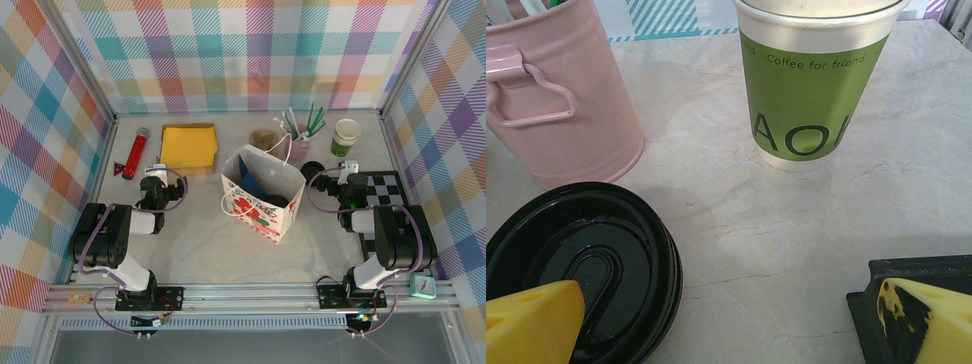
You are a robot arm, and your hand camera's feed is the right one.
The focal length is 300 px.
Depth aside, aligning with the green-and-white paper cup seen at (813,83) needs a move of 0.043 meters to the right and 0.051 meters up.
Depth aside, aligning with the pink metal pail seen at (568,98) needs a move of 0.086 meters to the left and 0.043 meters up.
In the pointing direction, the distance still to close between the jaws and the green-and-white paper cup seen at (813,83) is 0.092 meters.
